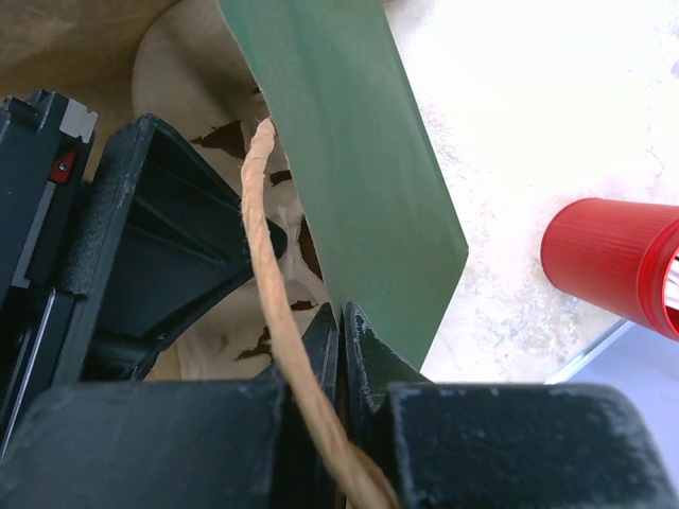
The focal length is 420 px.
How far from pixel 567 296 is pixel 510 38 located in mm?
272

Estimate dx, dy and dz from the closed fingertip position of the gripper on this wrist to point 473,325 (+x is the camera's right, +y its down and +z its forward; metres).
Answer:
(0.137, 0.051, 0.300)

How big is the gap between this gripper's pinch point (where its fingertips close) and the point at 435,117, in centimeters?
30.7

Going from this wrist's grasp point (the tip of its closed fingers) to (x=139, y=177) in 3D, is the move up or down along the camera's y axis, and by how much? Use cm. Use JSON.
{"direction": "up", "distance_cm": 4.2}

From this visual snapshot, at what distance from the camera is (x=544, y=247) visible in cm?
43.3

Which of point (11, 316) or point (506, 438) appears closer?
point (506, 438)

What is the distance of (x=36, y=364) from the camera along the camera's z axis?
86 mm

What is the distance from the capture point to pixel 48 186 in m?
0.10

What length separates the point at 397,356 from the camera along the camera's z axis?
9.4 centimetres

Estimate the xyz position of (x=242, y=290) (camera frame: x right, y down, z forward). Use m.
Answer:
(-0.053, 0.015, 0.211)

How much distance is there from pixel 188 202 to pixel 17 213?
53mm

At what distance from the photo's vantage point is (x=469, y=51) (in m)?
0.39

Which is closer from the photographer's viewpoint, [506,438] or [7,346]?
[506,438]

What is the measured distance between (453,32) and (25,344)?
16.20 inches

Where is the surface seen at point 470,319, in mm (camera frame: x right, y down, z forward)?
(131, 63, 447)

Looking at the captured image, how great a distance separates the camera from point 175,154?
0.413 ft

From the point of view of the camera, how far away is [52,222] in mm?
102

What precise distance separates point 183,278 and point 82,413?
0.11 m

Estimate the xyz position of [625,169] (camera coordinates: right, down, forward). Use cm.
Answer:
(29.1, -9.6, 43.2)

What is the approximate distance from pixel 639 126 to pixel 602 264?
178mm

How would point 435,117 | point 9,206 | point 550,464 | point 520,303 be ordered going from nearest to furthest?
point 550,464
point 9,206
point 435,117
point 520,303

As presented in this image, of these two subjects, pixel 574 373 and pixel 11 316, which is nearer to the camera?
pixel 11 316

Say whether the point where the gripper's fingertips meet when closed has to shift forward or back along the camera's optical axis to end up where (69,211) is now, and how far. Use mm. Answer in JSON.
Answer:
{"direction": "back", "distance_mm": 42}

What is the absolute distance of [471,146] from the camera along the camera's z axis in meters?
0.41

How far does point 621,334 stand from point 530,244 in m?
0.17

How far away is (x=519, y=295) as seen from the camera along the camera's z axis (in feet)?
1.47

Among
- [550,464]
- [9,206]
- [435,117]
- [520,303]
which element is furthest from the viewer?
[520,303]
